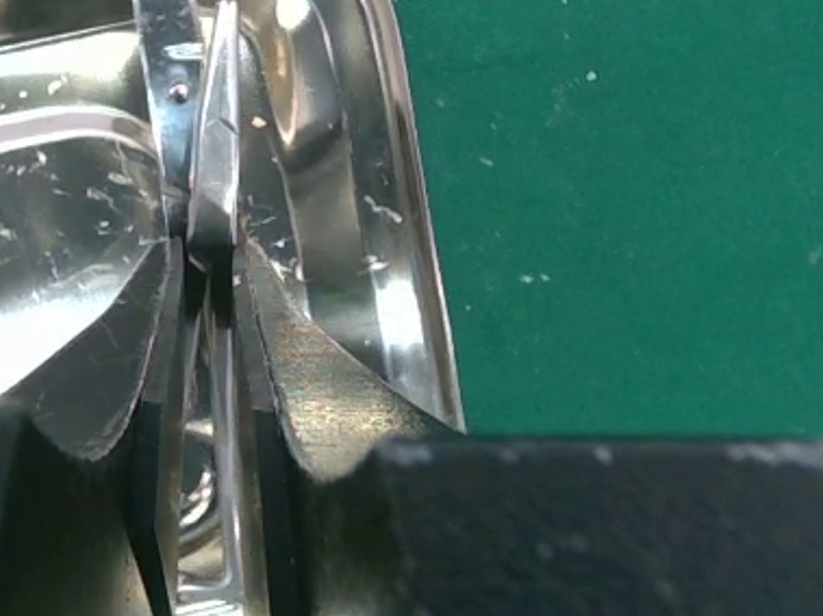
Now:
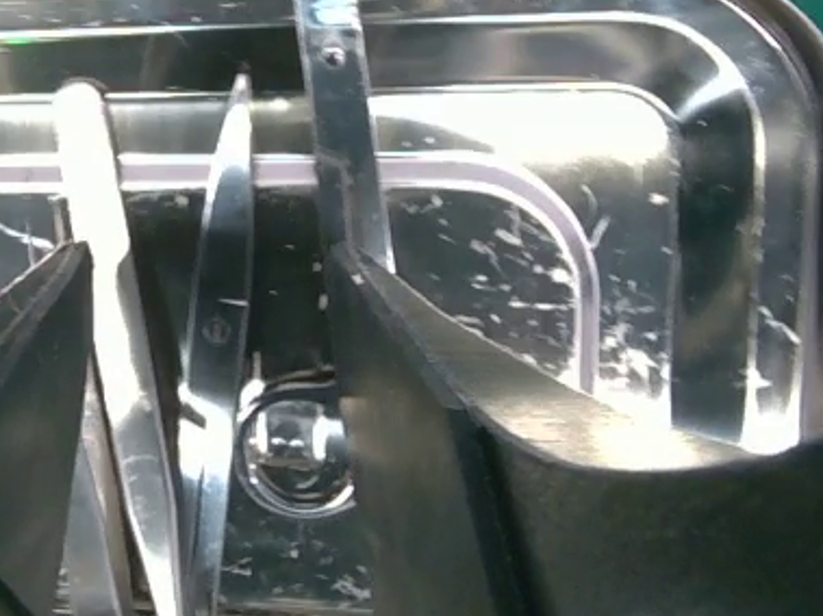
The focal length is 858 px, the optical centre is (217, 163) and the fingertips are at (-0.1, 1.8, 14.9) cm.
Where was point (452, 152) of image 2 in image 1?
[49, 106]
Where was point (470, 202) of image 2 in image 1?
[74, 151]
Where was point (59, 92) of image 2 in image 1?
out of view
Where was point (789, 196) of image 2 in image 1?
[362, 85]
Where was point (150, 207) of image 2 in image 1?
out of view
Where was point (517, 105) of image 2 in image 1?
[103, 45]
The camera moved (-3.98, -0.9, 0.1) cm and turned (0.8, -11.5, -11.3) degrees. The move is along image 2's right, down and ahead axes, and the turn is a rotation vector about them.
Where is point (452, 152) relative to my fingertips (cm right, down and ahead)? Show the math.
Match in image 1: (49, 106)
Lens distortion: small
Without the rotation = (49, 106) rotated by (-0.8, 11.5, 11.3) degrees = (235, 104)
Shift in x = 235 - 452 = -217 px
Pixels from centre = 235 - 217 = 18 px
Depth = (focal length × move right - pixels from centre × move ahead) / shift = (858 × (-3.98) - 18 × 0.1) / (-217) = (-3414.84 - 1.8) / (-217) = -3416.64 / (-217) = 15.7 cm
Right of the camera = (x - centre x) × depth / focal length = (452 - 217) × 15.7 / 858 = 4.3 cm
Down from the camera = (y - centre y) × depth / focal length = (152 - 163) × 15.7 / 858 = -0.2 cm
From the fingertips = (right, down, depth) - fingertips = (4.3, -0.2, 15.7) - (-0.1, 1.8, 14.9) = (4.4, -2.0, 0.8) cm
Is that point where the fingertips would close? no
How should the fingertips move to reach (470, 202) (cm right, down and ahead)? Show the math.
Match in image 1: (74, 151)
Lens distortion: small
Without the rotation = (74, 151) rotated by (-0.8, 11.5, 11.3) degrees = (250, 152)
Shift in x = 250 - 470 = -220 px
Pixels from centre = 250 - 217 = 33 px
Depth = (focal length × move right - pixels from centre × move ahead) / shift = (858 × (-3.98) - 33 × 0.1) / (-220) = (-3414.84 - 3.3) / (-220) = -3418.14 / (-220) = 15.5 cm
Right of the camera = (x - centre x) × depth / focal length = (470 - 217) × 15.5 / 858 = 4.6 cm
Down from the camera = (y - centre y) × depth / focal length = (202 - 163) × 15.5 / 858 = 0.7 cm
From the fingertips = (right, down, depth) - fingertips = (4.6, 0.7, 15.5) - (-0.1, 1.8, 14.9) = (4.7, -1.1, 0.6) cm
Is that point where the fingertips would close? maybe
